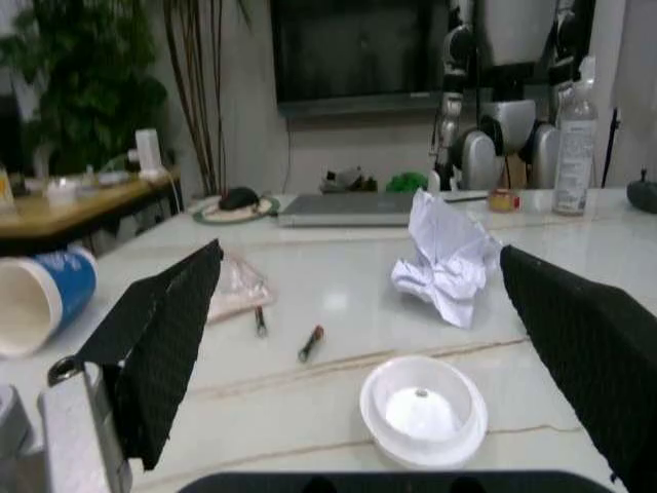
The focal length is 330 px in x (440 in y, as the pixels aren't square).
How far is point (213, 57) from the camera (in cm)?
246.9
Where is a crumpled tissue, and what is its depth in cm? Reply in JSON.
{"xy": [447, 258], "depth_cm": 43.4}
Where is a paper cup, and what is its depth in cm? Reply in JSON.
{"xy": [42, 298], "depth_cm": 38.9}
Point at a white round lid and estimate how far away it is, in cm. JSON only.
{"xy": [423, 410], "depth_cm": 26.8}
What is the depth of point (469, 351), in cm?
32.5
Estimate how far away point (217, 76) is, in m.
2.314
